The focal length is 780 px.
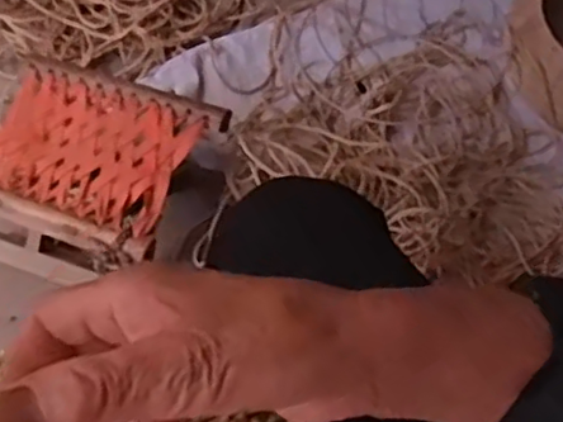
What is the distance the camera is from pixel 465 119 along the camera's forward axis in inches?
45.99

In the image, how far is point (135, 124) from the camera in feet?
3.225

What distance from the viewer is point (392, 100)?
1161mm

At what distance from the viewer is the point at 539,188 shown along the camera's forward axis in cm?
110.6

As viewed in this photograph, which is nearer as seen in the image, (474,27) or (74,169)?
(74,169)

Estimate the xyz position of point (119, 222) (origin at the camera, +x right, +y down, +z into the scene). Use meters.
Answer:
(-0.179, 0.013, 0.893)

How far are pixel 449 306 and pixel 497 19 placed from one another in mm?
1034

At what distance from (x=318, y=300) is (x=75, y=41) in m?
1.111

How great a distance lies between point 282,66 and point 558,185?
1.543ft

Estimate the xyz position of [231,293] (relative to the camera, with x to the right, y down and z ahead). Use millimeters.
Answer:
(-16, 28, 262)

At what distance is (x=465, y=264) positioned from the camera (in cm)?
98.7

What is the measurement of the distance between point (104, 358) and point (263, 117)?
93.4cm

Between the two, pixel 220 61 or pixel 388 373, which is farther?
pixel 220 61

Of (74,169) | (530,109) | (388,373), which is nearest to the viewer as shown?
(388,373)

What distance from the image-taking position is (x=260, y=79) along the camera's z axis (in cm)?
127.4

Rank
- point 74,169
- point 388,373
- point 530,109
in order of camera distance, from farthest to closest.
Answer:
point 530,109, point 74,169, point 388,373

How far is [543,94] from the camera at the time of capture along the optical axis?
113.1 cm

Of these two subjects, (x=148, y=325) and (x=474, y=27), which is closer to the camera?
(x=148, y=325)

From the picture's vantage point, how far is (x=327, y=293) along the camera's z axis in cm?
26.5

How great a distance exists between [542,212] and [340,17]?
467 millimetres

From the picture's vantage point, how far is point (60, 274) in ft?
3.402

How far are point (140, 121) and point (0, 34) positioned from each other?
1.520 ft

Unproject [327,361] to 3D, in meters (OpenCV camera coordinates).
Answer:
(0.015, 0.048, 0.249)
